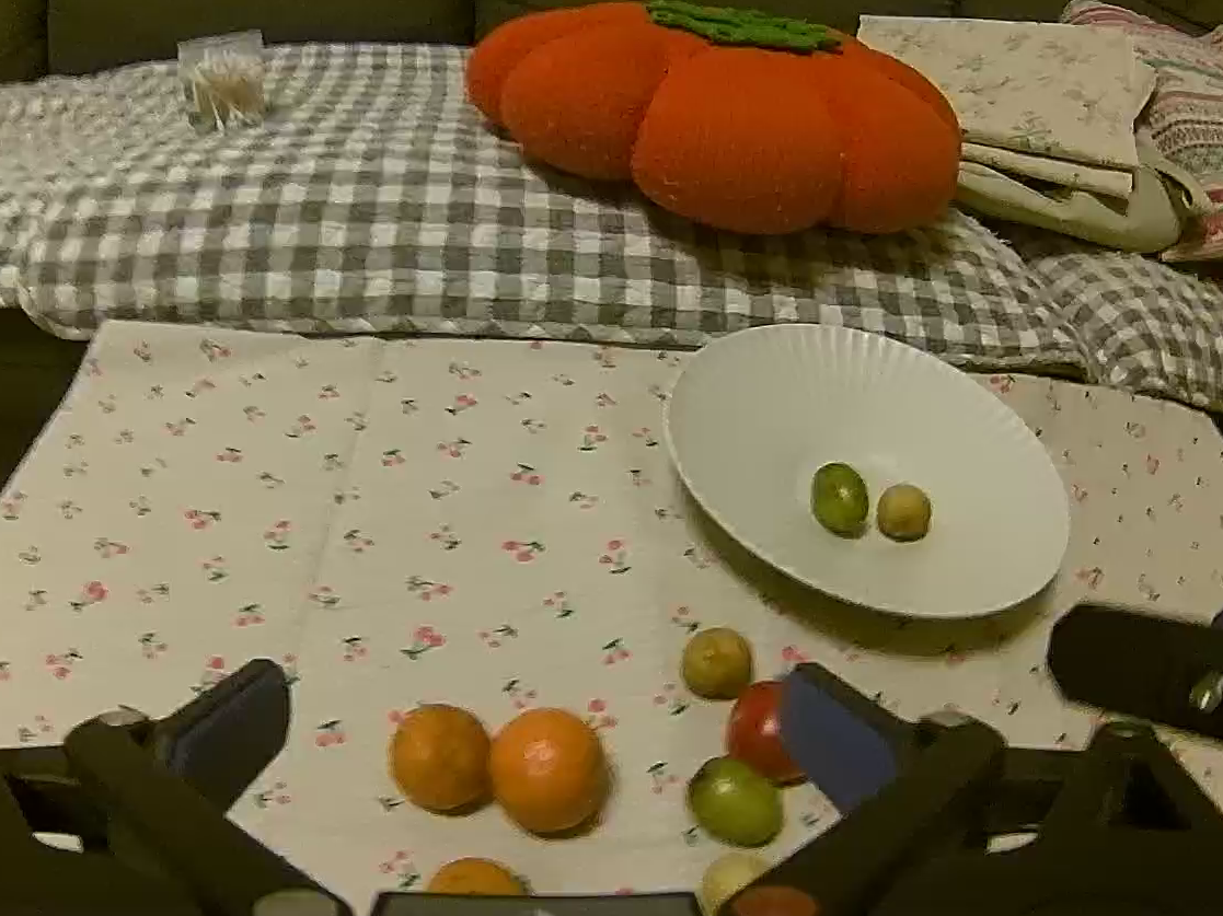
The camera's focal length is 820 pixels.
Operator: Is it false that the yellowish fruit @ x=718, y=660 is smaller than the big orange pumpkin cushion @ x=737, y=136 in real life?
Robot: no
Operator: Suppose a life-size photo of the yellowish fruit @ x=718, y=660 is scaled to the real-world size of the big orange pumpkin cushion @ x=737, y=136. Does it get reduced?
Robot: no
